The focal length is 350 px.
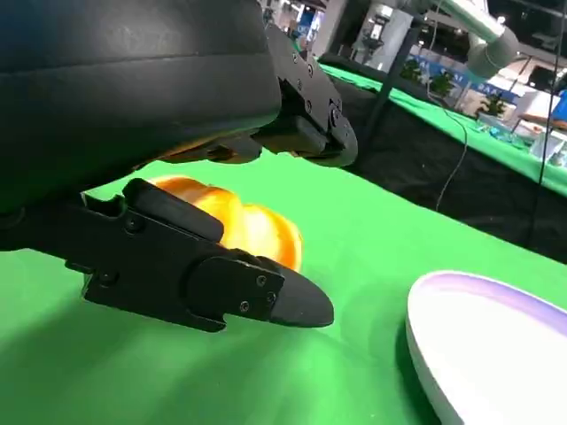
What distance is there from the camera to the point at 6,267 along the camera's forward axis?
158 mm

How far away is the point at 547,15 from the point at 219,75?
22.521 ft

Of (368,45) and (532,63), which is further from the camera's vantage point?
(532,63)

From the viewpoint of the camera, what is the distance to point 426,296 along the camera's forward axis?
227 millimetres

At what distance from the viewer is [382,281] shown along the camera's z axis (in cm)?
26.1

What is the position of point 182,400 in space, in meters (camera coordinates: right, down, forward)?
(-0.040, 0.071, 0.131)

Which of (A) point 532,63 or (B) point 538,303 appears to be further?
(A) point 532,63

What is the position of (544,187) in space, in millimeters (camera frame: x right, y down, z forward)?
(588, -61, 792)

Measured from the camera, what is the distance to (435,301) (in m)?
0.23

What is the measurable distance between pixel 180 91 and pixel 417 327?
16.6cm

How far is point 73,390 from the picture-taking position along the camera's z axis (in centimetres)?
12.1

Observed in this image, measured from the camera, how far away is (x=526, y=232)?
838mm

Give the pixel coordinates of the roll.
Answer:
(232, 220)

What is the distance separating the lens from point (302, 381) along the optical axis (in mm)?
157

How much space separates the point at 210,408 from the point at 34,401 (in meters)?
0.06

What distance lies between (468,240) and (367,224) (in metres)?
0.15

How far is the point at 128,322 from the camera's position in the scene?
0.15m
